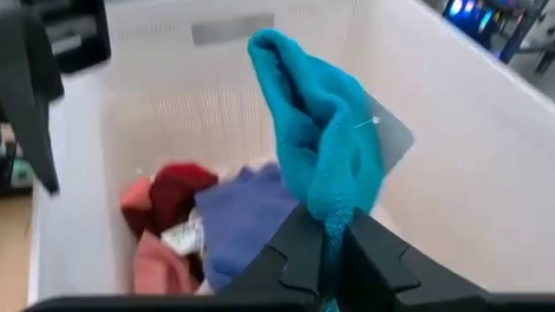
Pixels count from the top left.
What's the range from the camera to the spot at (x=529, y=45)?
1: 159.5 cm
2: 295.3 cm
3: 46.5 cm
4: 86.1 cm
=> 2
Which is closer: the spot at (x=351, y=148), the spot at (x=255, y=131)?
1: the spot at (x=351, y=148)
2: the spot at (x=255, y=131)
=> 1
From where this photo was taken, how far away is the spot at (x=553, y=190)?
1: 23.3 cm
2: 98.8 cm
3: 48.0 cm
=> 1
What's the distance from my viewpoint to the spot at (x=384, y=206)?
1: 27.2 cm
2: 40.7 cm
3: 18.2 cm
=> 2
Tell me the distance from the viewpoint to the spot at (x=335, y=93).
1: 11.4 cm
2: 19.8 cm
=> 1
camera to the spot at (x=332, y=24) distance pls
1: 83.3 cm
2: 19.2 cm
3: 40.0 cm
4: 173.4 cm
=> 3
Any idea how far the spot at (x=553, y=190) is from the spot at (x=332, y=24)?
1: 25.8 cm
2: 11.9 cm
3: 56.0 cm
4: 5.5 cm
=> 1
